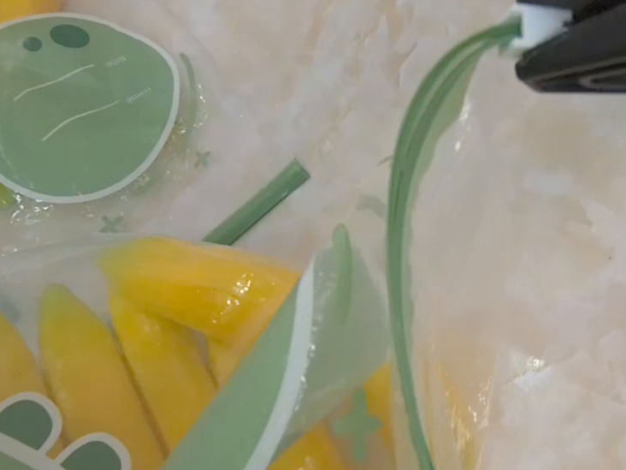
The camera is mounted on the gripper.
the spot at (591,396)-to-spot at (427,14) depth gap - 10 centimetres
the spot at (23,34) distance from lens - 37 centimetres
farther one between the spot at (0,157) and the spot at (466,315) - the spot at (0,157)
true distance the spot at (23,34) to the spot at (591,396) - 35 centimetres
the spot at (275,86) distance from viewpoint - 35 centimetres
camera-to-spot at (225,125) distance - 36 centimetres
